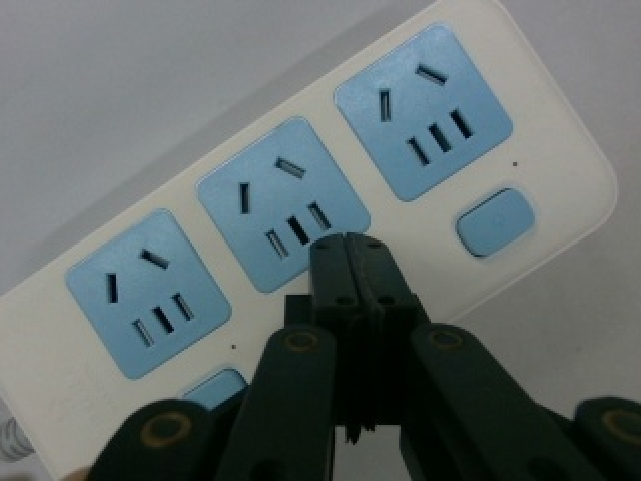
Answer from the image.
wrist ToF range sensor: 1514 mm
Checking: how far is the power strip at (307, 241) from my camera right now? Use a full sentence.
Along the camera's viewing axis, the power strip at (307, 241) is 111 mm out.

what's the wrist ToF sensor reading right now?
The wrist ToF sensor reads 1514 mm.

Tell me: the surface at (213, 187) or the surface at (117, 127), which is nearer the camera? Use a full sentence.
Between the surface at (213, 187) and the surface at (117, 127), the lens is nearest to the surface at (213, 187).

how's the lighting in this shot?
Dim and soft, slightly greyish

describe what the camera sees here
A closed black gripper is in front of a white power strip with three blue socket panels and blue buttons, on a plain light grey surface.

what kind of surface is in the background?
Plain, light grey surface

